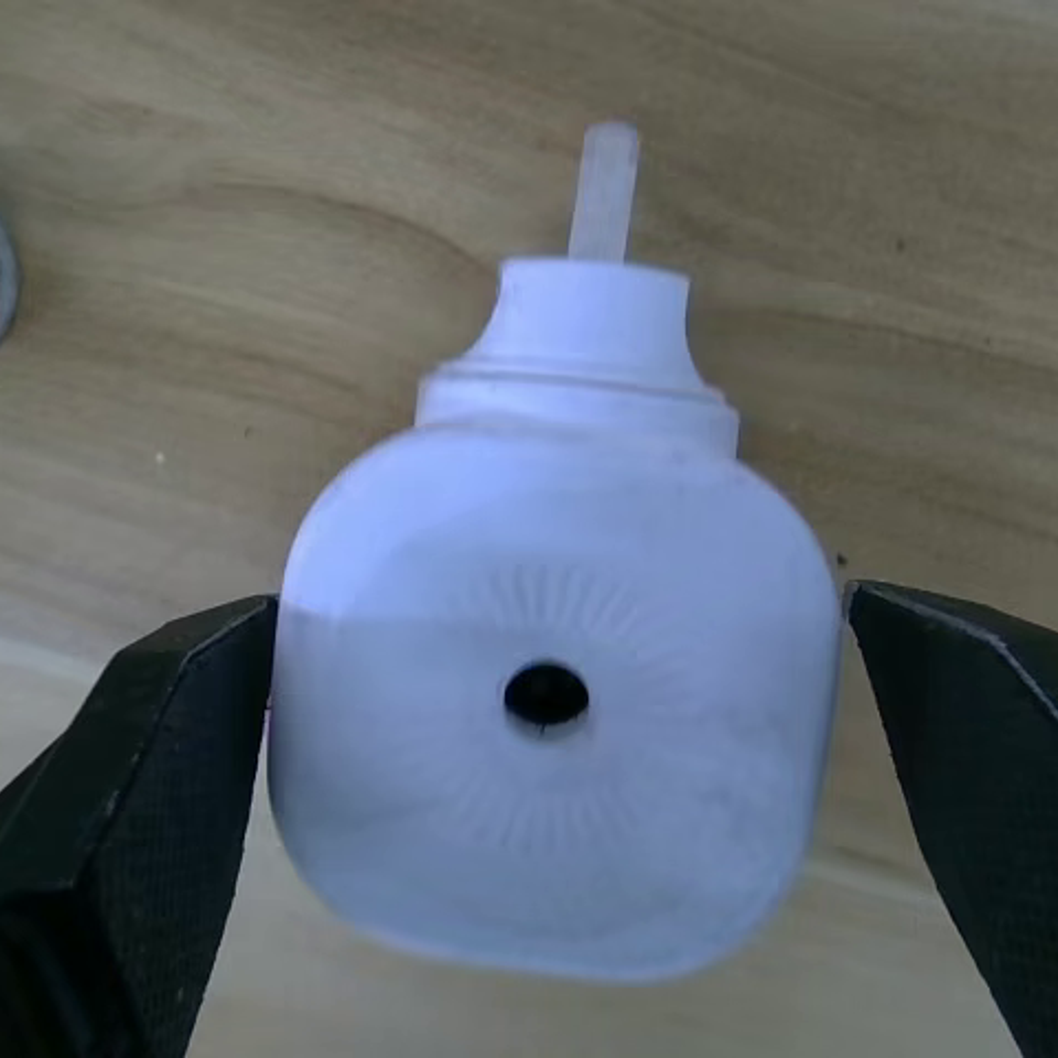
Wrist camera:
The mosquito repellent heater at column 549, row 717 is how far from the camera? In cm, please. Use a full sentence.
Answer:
The camera is separated from the mosquito repellent heater at column 549, row 717 by 8.8 centimeters.
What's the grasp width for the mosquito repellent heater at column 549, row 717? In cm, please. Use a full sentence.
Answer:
From the image, the width of the mosquito repellent heater at column 549, row 717 is estimated at 5.3 centimeters.
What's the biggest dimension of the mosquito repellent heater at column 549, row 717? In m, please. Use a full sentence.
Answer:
The true length of the mosquito repellent heater at column 549, row 717, not its pixel size, is 0.096 meters.
